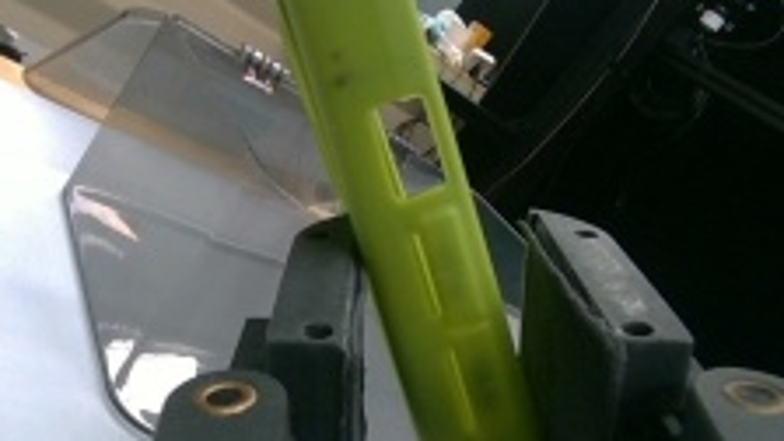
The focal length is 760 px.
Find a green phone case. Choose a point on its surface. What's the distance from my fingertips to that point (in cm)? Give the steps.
Where the fingertips would meet: pixel (434, 284), depth ~ 11.4 cm
Green phone case: pixel (355, 43), depth ~ 11.1 cm
Forward = object depth - fingertip depth = 11.1 - 11.4 = -0.3 cm
Right of the fingertips ~ -1.2 cm
Down from the fingertips ~ -3.5 cm
Distance = sqrt(forward**2 + right**2 + down**2) = sqrt((-0.3)**2 + (-1.2)**2 + (-3.5)**2) = 3.7 cm
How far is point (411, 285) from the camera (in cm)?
9.4
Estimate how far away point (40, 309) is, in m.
0.275
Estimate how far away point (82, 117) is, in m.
0.441
